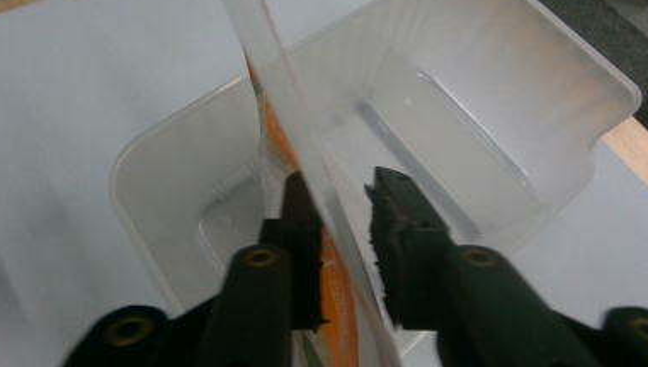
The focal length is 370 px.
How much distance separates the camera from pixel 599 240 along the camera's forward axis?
0.259 metres

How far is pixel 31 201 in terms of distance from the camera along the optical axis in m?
0.230

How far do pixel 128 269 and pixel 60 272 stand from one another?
0.040 meters

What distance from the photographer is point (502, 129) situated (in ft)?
0.850

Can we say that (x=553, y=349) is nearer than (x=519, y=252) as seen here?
Yes

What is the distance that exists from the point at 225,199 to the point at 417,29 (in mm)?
168

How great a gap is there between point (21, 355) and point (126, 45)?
215 mm

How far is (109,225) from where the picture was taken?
0.230m

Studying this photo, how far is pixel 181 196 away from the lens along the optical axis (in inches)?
8.29

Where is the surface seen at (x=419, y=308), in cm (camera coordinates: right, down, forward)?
(1.9, 2.5, 7.5)

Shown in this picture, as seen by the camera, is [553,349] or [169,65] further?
[169,65]

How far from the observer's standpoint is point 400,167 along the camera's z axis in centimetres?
26.2

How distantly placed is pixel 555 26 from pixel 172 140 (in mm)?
204

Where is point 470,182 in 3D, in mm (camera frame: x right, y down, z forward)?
(92, -1, 235)

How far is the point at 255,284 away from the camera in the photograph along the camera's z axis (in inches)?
2.54

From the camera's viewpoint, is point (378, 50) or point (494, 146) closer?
point (378, 50)

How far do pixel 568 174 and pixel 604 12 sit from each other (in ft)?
4.607

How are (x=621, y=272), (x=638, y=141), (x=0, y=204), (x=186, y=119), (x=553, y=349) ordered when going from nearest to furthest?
(x=553, y=349) → (x=186, y=119) → (x=0, y=204) → (x=621, y=272) → (x=638, y=141)

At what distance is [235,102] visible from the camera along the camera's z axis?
175 millimetres

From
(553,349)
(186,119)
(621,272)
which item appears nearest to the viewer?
(553,349)

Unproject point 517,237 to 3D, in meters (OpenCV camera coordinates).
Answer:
(0.127, 0.035, 0.246)

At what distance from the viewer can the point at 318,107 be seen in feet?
0.786

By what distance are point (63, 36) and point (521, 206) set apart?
0.339m
